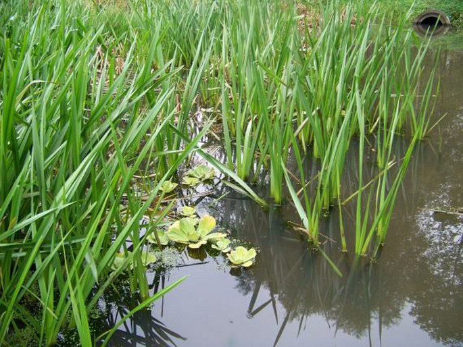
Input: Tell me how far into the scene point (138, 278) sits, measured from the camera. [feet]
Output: 7.3 feet
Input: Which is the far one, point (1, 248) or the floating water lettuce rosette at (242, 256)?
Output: the floating water lettuce rosette at (242, 256)
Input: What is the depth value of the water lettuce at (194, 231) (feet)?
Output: 8.4 feet
